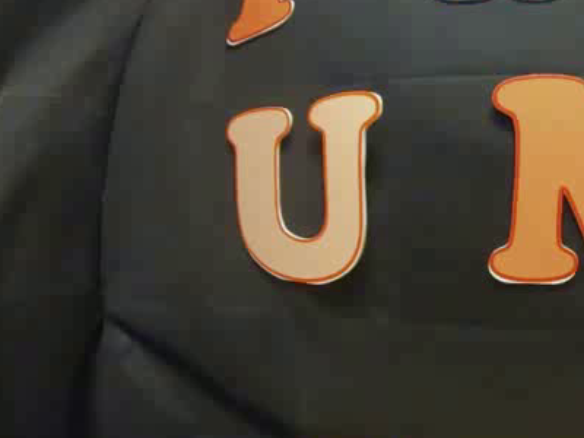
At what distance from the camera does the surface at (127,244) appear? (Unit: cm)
about 98.9 centimeters
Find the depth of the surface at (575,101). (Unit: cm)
about 52.4 centimeters
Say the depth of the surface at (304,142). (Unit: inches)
about 29.6 inches
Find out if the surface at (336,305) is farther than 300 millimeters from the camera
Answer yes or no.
yes
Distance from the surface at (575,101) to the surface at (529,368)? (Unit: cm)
about 44.7 centimeters
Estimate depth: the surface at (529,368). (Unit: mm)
about 579 millimeters
